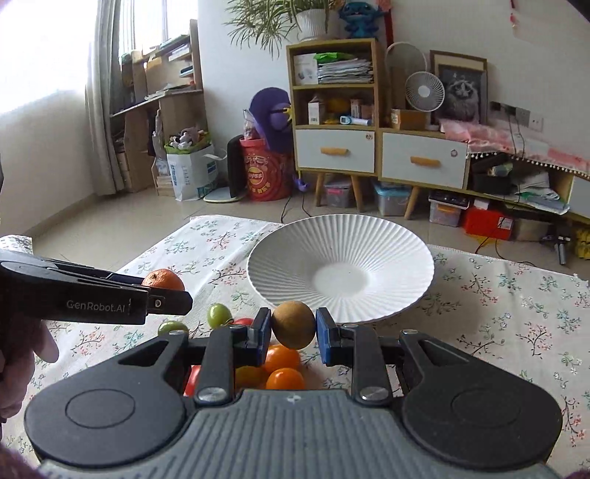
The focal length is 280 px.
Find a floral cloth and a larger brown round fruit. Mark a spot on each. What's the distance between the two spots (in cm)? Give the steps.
Floral cloth: pixel (515, 316), depth ~ 23.0 cm
Larger brown round fruit: pixel (294, 320), depth ~ 12.6 cm
Offset in the image plane ~ 25.7 cm
Depth offset = 23.0 - 12.6 = 10.4 cm
Straight-line distance = sqrt(offset in the image plane**2 + depth offset**2) = sqrt(25.7**2 + 10.4**2) = 27.7 cm
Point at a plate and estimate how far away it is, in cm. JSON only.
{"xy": [365, 268], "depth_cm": 32.1}
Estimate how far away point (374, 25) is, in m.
0.885
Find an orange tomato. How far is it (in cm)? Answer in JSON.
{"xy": [285, 378], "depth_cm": 18.1}
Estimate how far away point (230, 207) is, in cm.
140.4
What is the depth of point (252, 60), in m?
1.226
